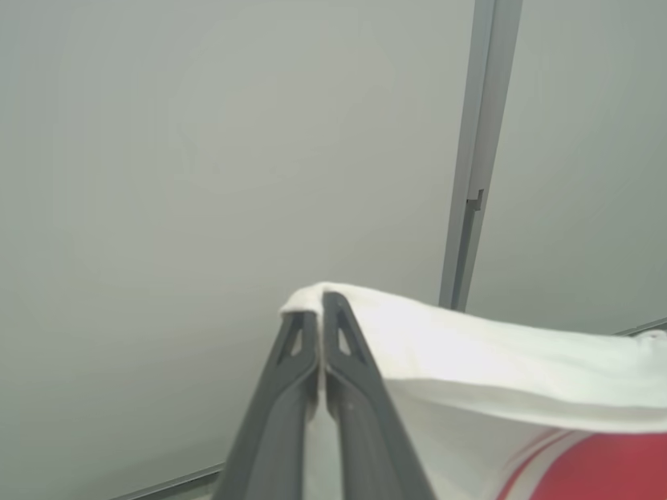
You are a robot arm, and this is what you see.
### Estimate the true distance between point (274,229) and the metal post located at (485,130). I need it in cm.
31.3

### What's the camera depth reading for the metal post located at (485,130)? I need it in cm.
53.8

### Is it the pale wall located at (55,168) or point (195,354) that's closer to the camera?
pale wall located at (55,168)

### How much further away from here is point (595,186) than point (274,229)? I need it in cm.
18.2

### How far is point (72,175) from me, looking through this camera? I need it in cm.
36.6

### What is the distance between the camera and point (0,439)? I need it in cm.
45.3

